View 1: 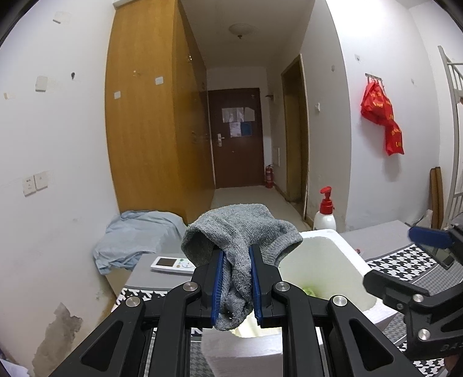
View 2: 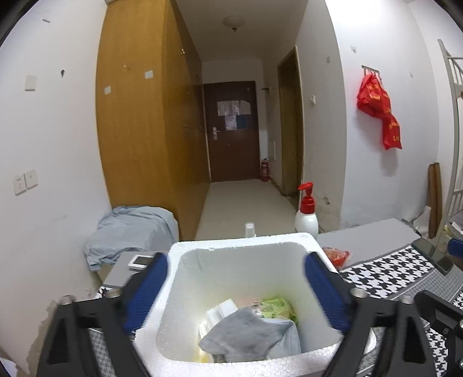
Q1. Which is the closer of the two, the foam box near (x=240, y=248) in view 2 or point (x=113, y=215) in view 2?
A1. The foam box near (x=240, y=248) in view 2

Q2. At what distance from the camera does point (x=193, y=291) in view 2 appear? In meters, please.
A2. 0.21 meters

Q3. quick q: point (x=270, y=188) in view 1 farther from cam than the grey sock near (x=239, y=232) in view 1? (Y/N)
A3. Y

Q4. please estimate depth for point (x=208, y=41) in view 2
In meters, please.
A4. 2.30 meters

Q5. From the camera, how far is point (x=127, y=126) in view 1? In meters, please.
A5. 1.20 meters

